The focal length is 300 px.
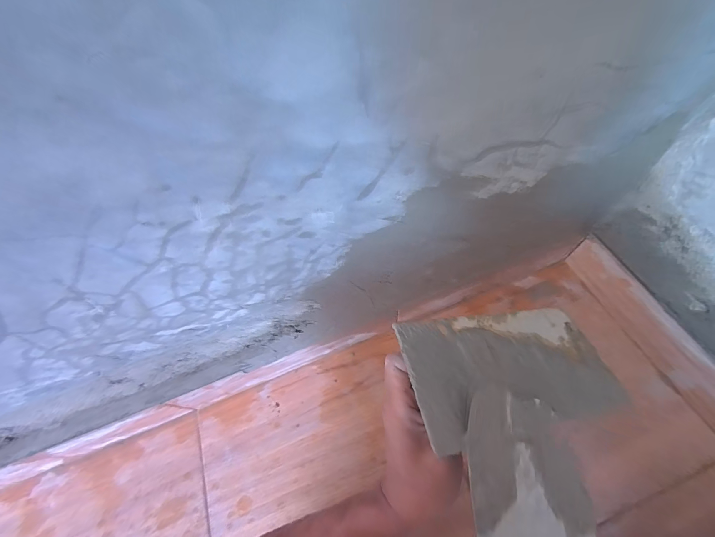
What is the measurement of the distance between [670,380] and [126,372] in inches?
31.25

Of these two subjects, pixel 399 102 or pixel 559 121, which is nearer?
pixel 399 102

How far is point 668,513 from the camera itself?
43.1cm

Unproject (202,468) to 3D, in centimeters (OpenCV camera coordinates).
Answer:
(-25.6, 33.1, 50.2)

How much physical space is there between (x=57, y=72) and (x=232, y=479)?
566 millimetres

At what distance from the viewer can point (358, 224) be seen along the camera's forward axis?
0.925 ft

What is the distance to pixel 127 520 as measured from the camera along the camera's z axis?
0.472 meters

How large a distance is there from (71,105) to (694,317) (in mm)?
706

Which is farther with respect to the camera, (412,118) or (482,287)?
(482,287)

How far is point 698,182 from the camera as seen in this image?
38.0 centimetres

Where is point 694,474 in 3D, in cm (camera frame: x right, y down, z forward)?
(49.5, 30.3, 44.5)

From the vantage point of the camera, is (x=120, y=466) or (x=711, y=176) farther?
(x=120, y=466)

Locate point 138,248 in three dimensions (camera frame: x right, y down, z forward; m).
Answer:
(-0.151, -0.014, 0.210)

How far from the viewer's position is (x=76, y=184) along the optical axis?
0.165 m

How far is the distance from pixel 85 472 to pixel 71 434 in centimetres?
13.4

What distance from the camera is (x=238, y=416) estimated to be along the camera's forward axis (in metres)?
0.537

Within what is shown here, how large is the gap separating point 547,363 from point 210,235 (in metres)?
0.276

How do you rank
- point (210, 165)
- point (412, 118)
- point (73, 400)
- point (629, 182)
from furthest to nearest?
point (629, 182)
point (73, 400)
point (412, 118)
point (210, 165)

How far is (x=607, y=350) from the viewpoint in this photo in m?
0.539

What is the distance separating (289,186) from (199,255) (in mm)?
93

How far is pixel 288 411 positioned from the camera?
1.754 ft

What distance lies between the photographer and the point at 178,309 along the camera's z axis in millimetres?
284

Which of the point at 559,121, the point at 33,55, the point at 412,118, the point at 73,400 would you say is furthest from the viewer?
the point at 73,400
